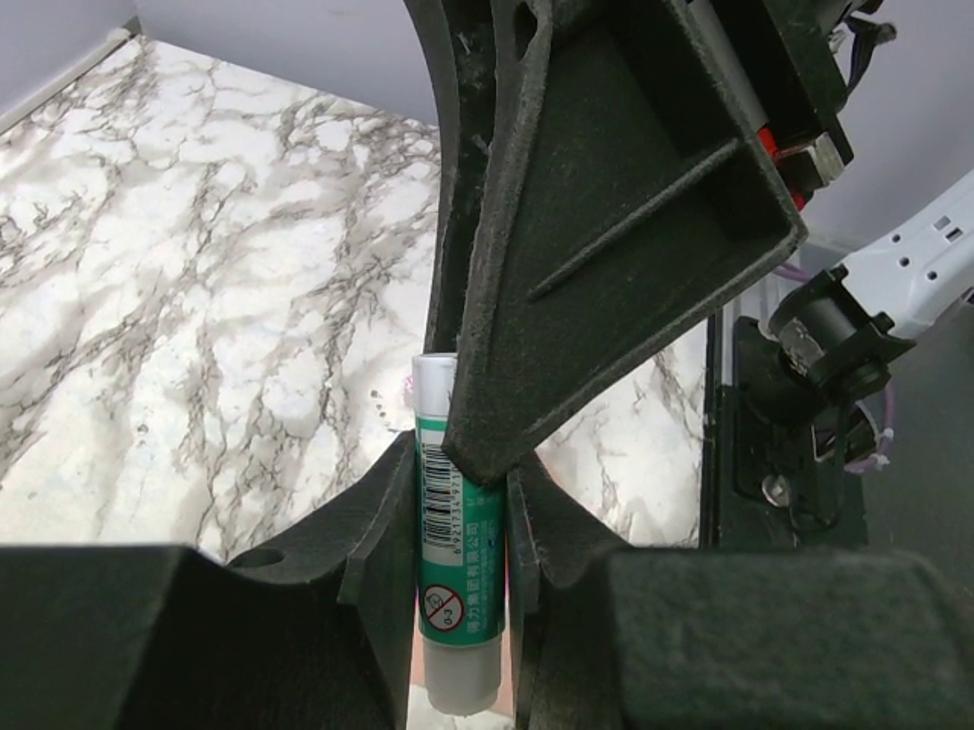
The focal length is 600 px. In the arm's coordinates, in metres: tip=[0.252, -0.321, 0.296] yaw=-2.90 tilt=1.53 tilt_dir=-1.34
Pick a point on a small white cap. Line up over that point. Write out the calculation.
Small white cap: at (461, 672)
Where the gripper would land: (465, 447)
Error right in the image ≈ 0.002 m
Error up in the image ≈ -0.050 m
Image right, in the arm's axes = (cos(yaw), sin(yaw)) = (cos(-2.90), sin(-2.90)) = (-0.971, -0.239)
Image up, in the arm's axes = (-sin(yaw), cos(yaw)) = (0.239, -0.971)
Move = error right · image right + error up · image up = 0.002 · (-0.971, -0.239) + (-0.050) · (0.239, -0.971) = (-0.014, 0.048) m
Goal = tip + move = (0.252, -0.321) + (-0.014, 0.048) = (0.238, -0.273) m
Length of the move = √((-0.014)² + 0.048²) = 0.050 m
Already lined up (within 0.02 m)? 0.050 ≥ 0.02, so no
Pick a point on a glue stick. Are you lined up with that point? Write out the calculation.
Glue stick: at (461, 513)
Where the gripper would land: (465, 447)
Error right in the image ≈ -0.002 m
Error up in the image ≈ -0.025 m
Image right, in the arm's axes = (cos(yaw), sin(yaw)) = (cos(-2.90), sin(-2.90)) = (-0.971, -0.239)
Image up, in the arm's axes = (-sin(yaw), cos(yaw)) = (0.239, -0.971)
Move = error right · image right + error up · image up = -0.002 · (-0.971, -0.239) + (-0.025) · (0.239, -0.971) = (-0.004, 0.025) m
Goal = tip + move = (0.252, -0.321) + (-0.004, 0.025) = (0.248, -0.296) m
Length of the move = √((-0.004)² + 0.025²) = 0.025 m
Lined up (within 0.02 m)? 0.025 ≥ 0.02, so no
